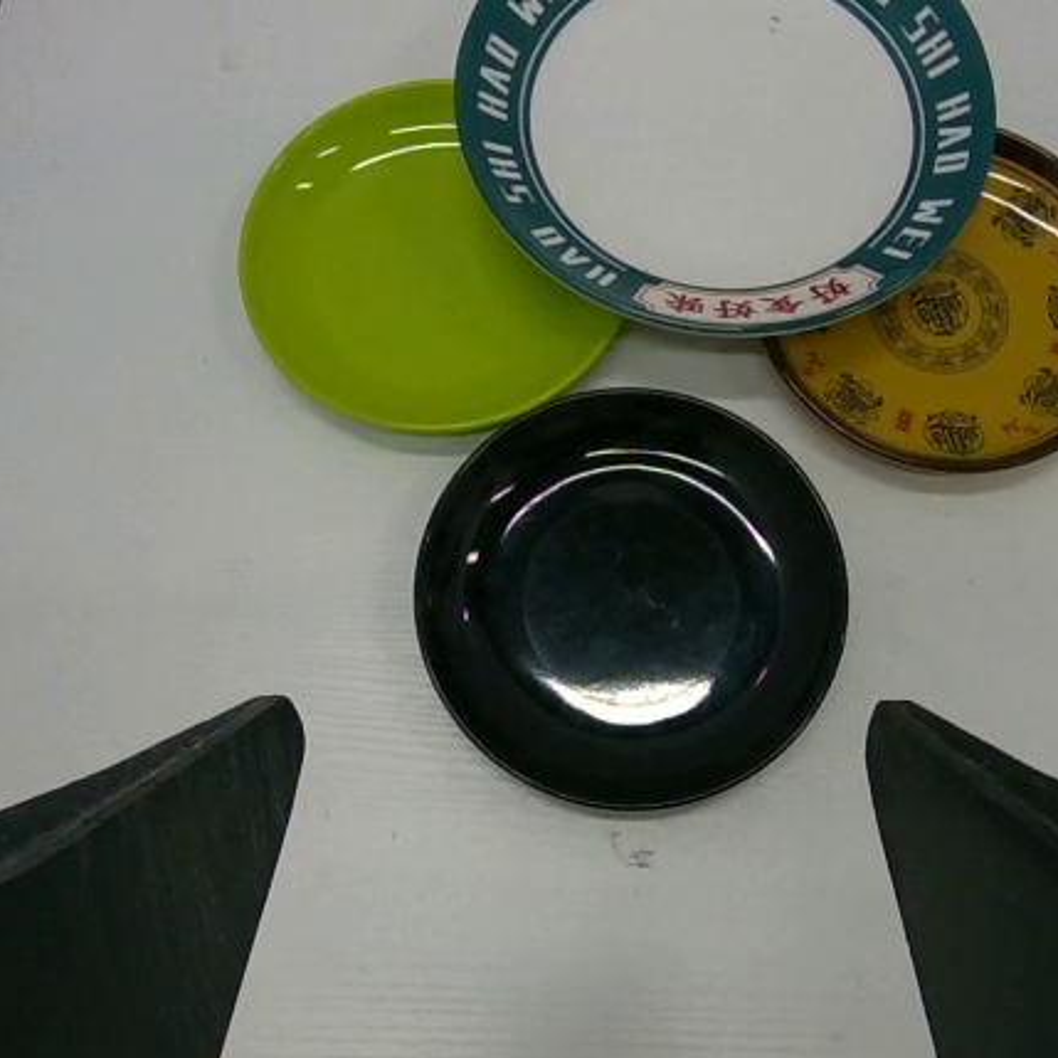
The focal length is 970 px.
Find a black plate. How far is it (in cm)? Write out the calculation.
Position in the image: (632, 578)
Opposite edges: (443, 694), (820, 506)
Apparent size = √((820 − 443)² + (694 − 506)²) = 421 px
Actual size ≈ 14.7 cm
Depth = focal length × actual size ÷ apparent size = 970 × 14.7 ÷ 421 = 33.9 cm
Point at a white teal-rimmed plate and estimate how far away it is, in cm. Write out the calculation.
Position in the image: (718, 166)
Opposite edges: (472, 167), (987, 167)
Apparent size = 987 − 472 = 515 px
Actual size ≈ 18.6 cm
Depth = focal length × actual size ÷ apparent size = 970 × 18.6 ÷ 515 = 35.0 cm
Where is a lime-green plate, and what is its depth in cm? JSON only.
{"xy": [395, 302], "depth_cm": 37.2}
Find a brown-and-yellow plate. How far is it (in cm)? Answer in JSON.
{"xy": [992, 358], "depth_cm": 36.9}
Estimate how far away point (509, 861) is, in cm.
33.1
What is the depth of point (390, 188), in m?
0.381
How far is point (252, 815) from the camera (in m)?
0.131
